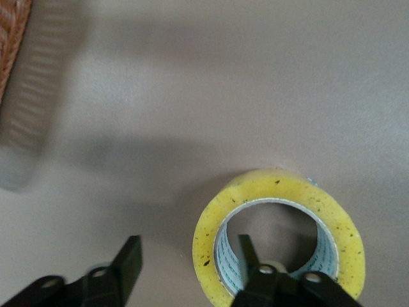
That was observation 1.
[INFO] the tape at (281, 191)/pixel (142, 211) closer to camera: tape at (281, 191)
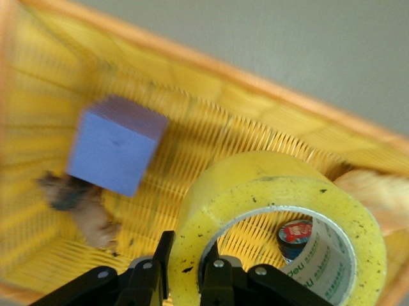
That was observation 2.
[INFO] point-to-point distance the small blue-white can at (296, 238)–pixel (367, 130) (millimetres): 130
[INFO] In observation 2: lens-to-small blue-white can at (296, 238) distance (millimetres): 255
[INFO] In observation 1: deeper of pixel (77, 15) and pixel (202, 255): pixel (77, 15)
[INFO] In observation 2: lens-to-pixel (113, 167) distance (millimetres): 201
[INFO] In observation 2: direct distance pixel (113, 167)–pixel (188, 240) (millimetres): 109
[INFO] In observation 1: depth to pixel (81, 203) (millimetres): 253
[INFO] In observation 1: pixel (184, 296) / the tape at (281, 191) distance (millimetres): 147
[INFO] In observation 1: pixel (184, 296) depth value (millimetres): 231
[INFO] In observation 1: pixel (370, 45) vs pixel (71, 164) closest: pixel (370, 45)
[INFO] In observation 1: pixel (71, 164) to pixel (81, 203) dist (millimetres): 42
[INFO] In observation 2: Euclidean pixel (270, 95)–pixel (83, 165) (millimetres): 158
